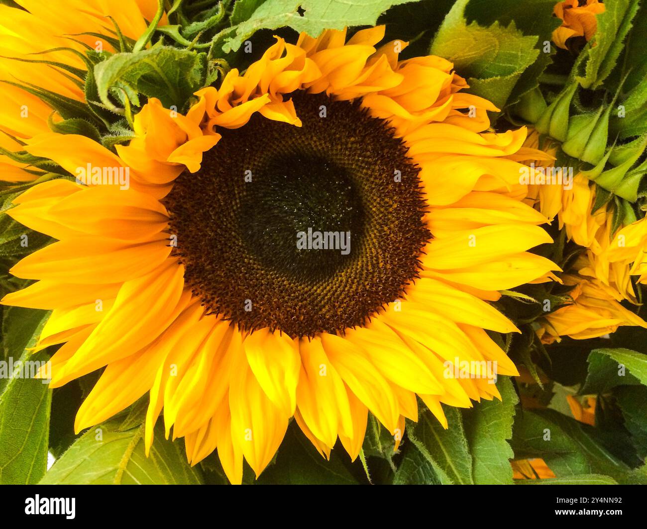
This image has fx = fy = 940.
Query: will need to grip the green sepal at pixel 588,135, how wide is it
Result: 1.4 centimeters
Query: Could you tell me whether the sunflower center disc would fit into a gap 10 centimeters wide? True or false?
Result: true
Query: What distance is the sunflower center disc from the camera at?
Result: 30.5 centimeters
